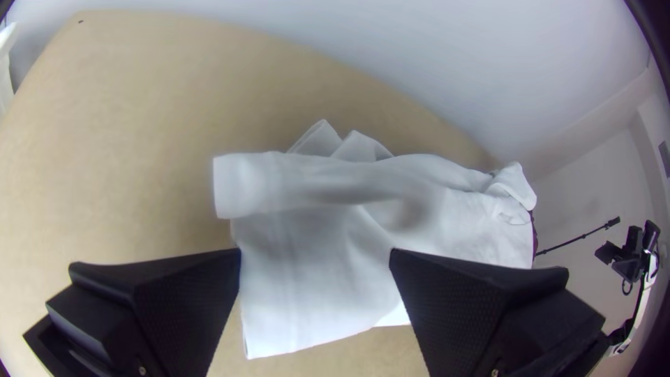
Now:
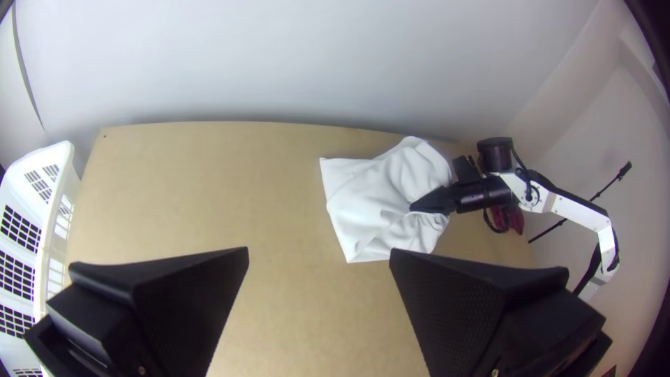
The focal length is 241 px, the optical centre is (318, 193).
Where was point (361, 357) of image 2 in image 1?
out of view
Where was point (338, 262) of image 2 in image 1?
hidden
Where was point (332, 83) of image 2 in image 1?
[429, 56]
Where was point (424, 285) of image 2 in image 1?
on the gripper
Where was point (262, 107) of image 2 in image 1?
[336, 52]
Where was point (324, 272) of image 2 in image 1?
hidden
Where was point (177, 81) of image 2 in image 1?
out of view
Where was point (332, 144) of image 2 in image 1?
[434, 132]
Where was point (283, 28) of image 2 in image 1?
out of view
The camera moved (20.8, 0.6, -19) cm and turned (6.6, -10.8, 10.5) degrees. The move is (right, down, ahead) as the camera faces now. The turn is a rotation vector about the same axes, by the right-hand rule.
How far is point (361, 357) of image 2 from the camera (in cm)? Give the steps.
In image 1: out of view, so can't triangulate
Estimated depth ≈ 29.9 cm
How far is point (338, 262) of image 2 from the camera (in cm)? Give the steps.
In image 1: hidden, so can't triangulate
Estimated depth ≈ 37.7 cm
